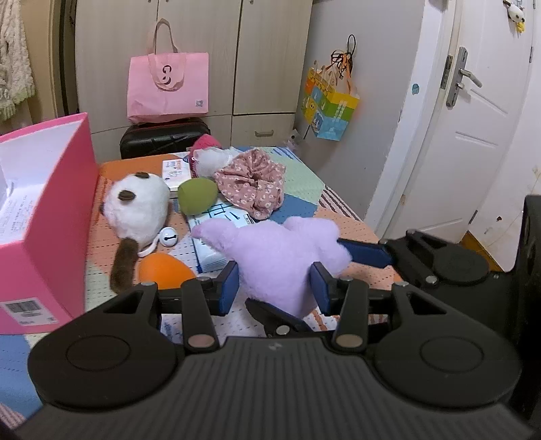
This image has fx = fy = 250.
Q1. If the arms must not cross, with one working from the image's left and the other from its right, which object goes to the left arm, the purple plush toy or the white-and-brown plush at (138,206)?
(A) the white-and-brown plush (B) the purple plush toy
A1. (A)

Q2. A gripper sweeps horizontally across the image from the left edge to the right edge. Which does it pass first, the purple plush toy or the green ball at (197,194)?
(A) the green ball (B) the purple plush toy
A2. (A)

